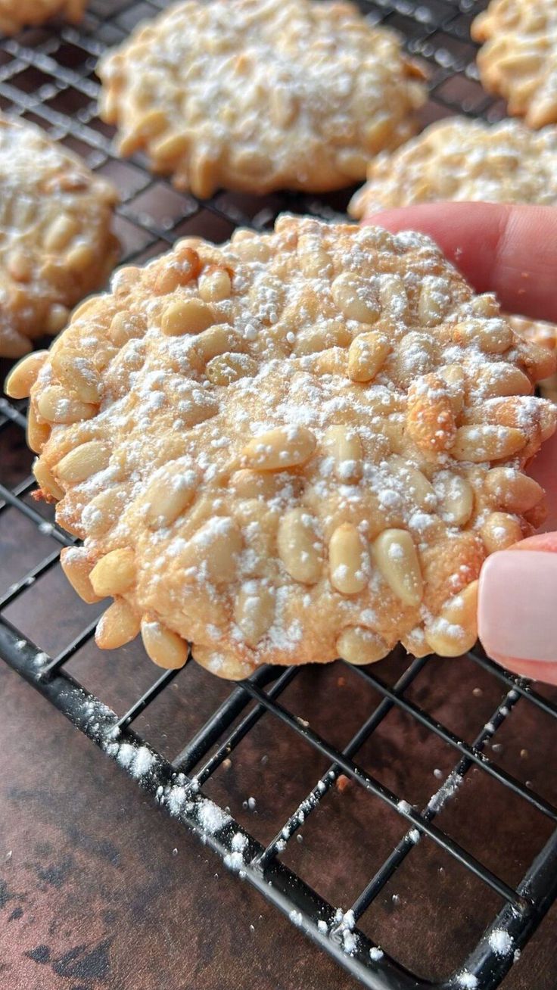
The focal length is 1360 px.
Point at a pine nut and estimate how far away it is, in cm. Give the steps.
Pixel: (455, 624)
Endpoints: (440, 655), (477, 582)
Span in pixels = √((477 − 440)² + (655 − 582)²) = 82 px
Physical span ≈ 1.1 cm
Depth = focal length × physical span / span in pixels = 1360 × 1.1 / 82 = 18.2 cm
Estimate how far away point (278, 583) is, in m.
0.185
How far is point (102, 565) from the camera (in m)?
0.189
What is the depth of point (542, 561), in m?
0.169
